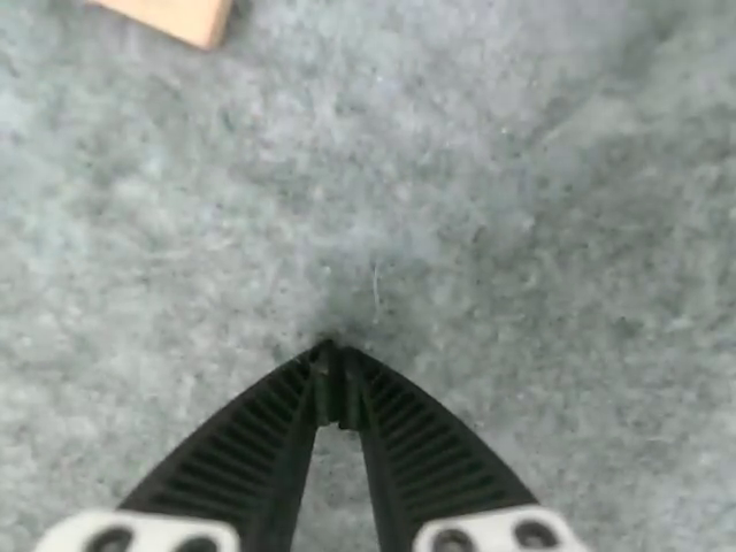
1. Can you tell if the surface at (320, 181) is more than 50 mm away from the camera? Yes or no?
yes
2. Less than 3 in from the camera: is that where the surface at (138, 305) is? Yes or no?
no
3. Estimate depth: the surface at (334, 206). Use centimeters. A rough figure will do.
roughly 11 cm
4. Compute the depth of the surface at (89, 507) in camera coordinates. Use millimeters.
roughly 126 mm
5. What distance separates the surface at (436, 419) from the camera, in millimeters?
roughly 98 mm
